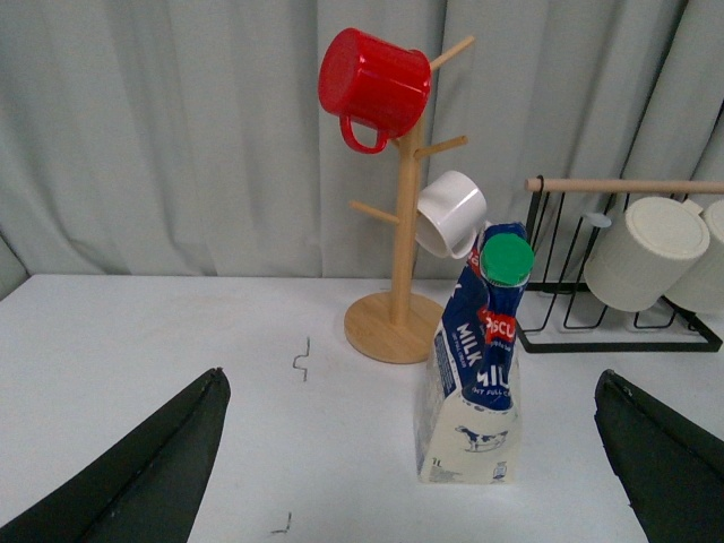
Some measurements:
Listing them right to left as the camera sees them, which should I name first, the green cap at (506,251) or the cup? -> The green cap
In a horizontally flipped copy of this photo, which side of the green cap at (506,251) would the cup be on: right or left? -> Right
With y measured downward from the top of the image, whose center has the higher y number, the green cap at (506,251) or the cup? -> The green cap
